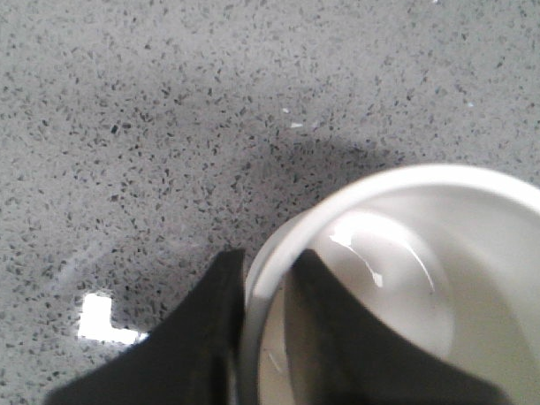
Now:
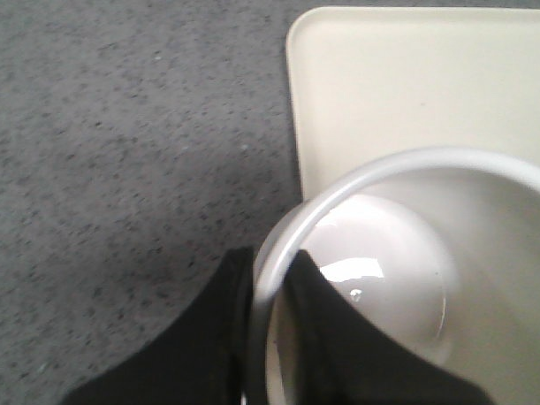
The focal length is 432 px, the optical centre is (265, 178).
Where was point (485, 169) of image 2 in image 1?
moved
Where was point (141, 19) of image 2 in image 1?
out of view
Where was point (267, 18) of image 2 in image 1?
out of view
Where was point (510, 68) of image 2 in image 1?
out of view
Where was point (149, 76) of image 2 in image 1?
out of view
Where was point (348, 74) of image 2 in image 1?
out of view
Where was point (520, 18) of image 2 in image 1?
out of view
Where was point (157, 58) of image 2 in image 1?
out of view
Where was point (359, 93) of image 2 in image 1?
out of view
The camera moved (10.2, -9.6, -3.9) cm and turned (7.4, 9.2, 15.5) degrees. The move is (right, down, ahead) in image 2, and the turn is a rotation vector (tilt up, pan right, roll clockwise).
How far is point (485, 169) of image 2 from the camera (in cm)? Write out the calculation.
Match in image 1: it moved, so can't triangulate
Depth by eye ≈ 11.5 cm
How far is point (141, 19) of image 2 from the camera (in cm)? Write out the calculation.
Match in image 1: out of view, so can't triangulate
Depth by eye ≈ 29.8 cm
